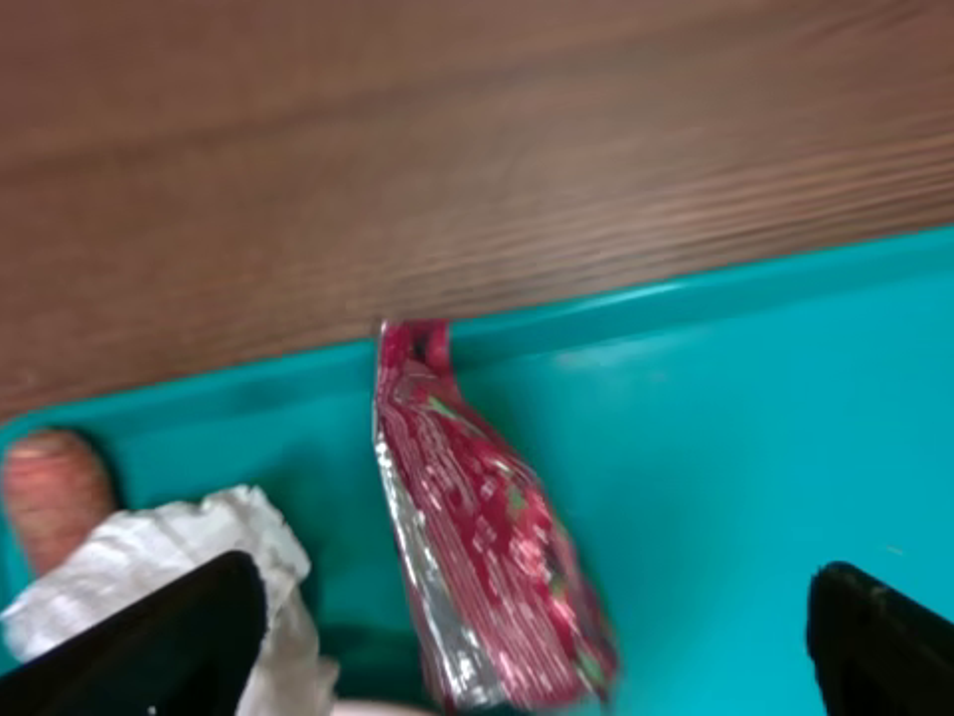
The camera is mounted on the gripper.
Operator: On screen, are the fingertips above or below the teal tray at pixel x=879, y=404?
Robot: Below.
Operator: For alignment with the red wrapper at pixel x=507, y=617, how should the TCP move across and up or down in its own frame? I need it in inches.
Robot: Left 0.3 inches, down 3.2 inches.
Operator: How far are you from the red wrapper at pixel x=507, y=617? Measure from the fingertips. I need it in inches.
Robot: 4.1 inches.
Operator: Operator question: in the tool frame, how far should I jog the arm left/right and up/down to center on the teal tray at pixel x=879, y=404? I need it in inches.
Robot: Right 4.9 inches, down 1.7 inches.
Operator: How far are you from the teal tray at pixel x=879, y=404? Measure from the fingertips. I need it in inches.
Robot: 7.3 inches.
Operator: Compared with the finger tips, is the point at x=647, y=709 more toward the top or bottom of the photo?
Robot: Bottom.
